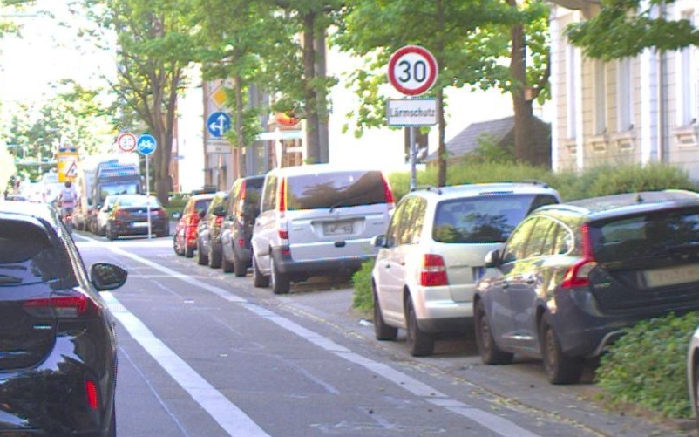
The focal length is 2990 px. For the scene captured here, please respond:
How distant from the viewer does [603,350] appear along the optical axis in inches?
946

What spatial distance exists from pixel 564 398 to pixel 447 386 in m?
1.55

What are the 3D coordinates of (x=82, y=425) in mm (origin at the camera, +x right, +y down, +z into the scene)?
(-1214, 933, 13534)

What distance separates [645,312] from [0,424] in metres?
11.1

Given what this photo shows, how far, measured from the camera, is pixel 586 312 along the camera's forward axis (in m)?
24.0

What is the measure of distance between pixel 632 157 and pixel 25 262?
39993 mm

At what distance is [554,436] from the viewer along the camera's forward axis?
19941 millimetres

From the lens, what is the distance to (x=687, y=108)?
4929 centimetres

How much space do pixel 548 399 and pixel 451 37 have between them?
1458 cm

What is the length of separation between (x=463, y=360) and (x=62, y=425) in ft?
48.6

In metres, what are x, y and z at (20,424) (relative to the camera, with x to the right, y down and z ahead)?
(-1.48, 0.92, 13.39)

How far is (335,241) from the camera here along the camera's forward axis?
4402 cm

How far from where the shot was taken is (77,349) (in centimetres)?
1360

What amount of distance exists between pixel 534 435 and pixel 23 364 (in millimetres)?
6938

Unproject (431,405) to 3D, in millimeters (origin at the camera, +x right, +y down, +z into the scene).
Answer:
(610, 1376, 22213)

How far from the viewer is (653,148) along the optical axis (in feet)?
169

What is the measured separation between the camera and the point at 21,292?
13556 millimetres

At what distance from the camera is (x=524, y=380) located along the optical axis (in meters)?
25.4
